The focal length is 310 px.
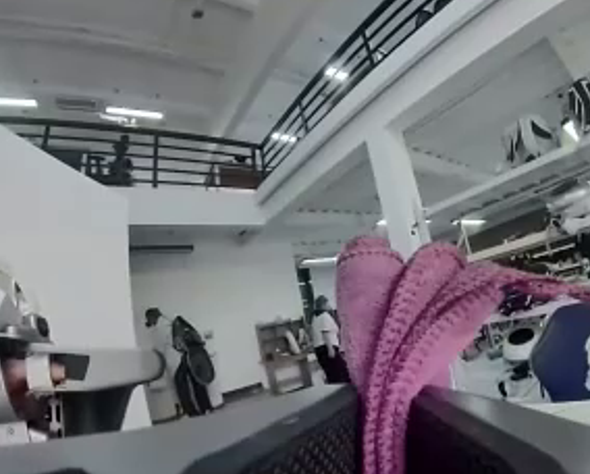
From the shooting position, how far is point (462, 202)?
2.009m

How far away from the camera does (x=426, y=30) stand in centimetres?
183.6

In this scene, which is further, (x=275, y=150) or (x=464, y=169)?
(x=275, y=150)

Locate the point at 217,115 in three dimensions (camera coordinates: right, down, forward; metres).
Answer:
(-1.855, -2.733, 7.117)

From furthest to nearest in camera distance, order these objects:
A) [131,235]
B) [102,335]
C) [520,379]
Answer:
[131,235] > [102,335] > [520,379]

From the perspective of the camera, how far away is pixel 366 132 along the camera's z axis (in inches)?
101.04

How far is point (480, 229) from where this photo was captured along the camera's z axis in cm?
622.2

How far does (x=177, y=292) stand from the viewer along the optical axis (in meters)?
4.834

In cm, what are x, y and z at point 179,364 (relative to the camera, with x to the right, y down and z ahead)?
(-166.2, 175.2, 433.4)

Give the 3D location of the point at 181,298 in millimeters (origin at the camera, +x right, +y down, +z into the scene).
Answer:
(-1729, 912, 4835)

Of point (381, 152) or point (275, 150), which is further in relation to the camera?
point (275, 150)

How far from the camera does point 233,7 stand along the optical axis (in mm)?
5055

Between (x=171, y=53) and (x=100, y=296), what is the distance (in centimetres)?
547.4

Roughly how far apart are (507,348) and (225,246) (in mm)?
4551

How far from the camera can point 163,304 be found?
468.3 cm

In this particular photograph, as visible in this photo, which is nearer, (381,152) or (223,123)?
(381,152)

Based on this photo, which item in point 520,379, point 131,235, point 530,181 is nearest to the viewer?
point 520,379

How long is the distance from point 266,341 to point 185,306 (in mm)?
1380

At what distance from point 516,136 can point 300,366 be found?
15.247ft

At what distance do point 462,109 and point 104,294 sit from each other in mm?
3382

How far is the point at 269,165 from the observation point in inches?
201.40

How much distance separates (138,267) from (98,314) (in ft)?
9.118

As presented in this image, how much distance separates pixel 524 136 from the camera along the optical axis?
59.33 inches
